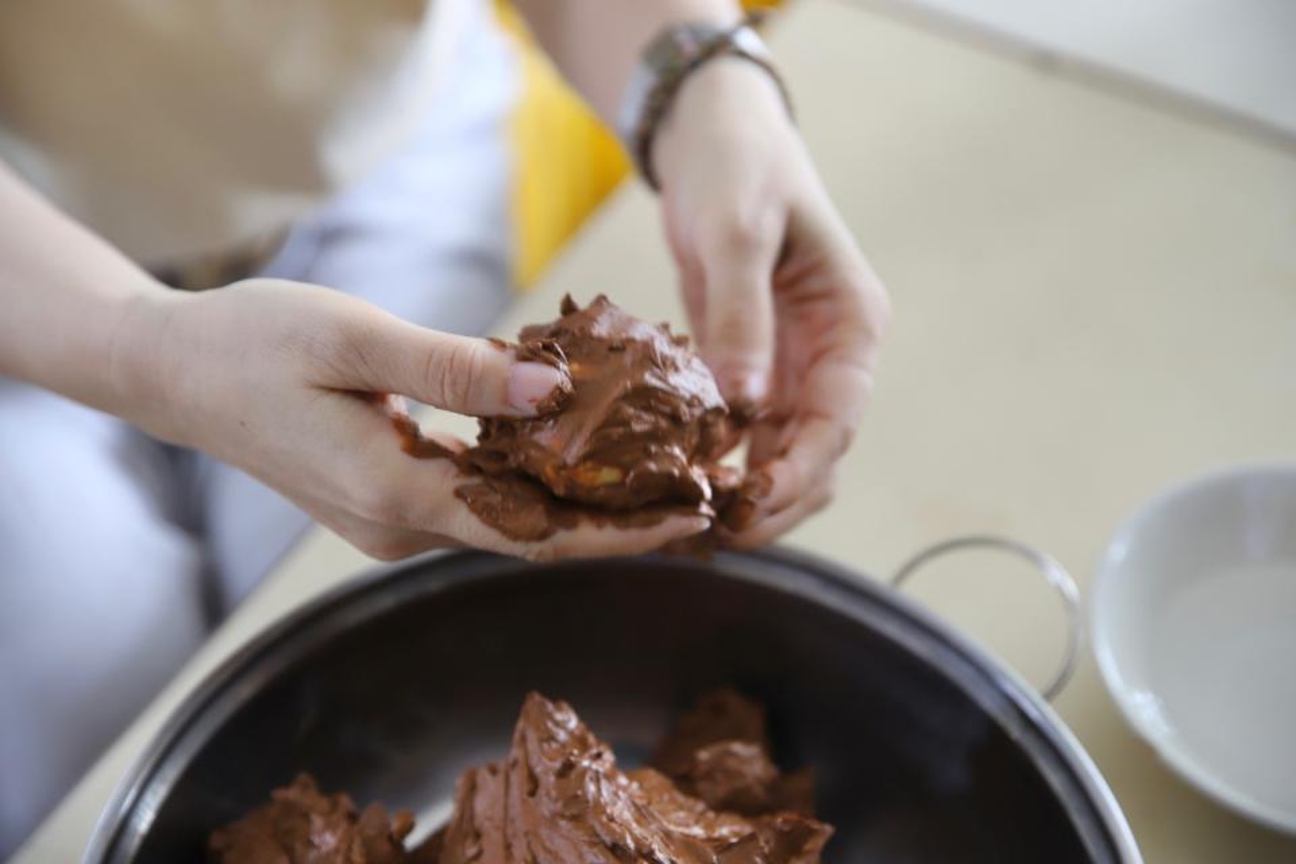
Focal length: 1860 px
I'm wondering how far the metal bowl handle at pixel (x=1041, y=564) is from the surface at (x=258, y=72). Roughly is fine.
12in.
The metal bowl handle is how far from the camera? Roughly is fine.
21in.
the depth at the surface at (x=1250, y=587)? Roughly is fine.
21in.
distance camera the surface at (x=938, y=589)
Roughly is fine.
22in.
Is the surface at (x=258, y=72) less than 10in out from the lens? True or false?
False.
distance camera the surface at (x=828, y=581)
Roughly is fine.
19in.
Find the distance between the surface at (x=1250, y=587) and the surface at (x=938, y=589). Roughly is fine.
4in.
